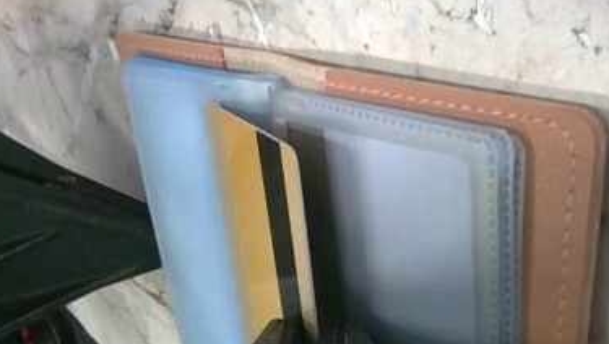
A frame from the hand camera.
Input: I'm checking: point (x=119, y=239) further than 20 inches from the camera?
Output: No.
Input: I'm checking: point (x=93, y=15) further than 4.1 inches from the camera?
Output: Yes.
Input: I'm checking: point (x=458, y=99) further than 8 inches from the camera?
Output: No.
